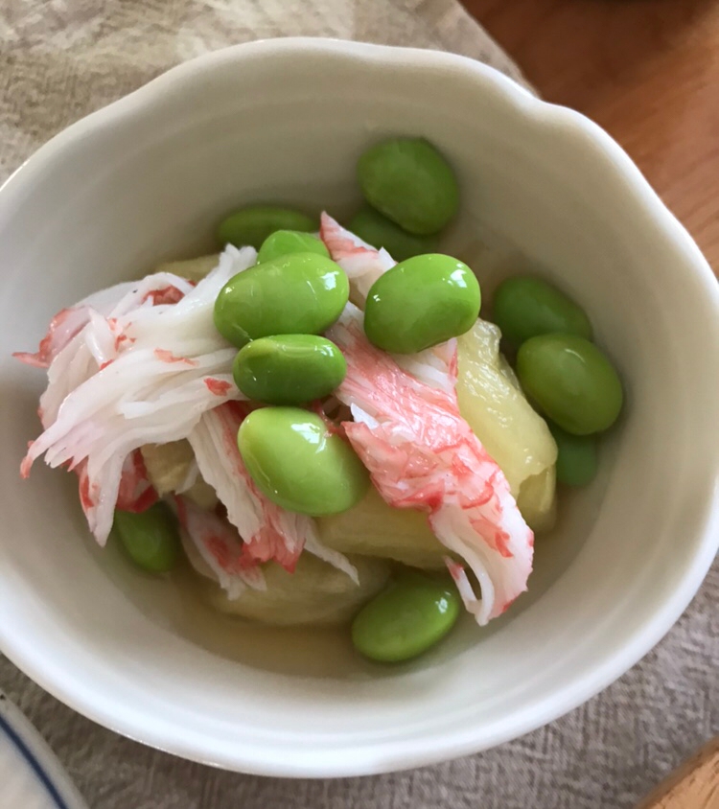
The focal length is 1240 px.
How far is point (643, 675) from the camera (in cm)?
15.5
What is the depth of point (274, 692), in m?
0.142
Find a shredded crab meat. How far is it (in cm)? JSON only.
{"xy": [434, 468], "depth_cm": 13.4}
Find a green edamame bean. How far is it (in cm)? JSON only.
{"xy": [282, 298], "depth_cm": 13.4}
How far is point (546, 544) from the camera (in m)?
0.153
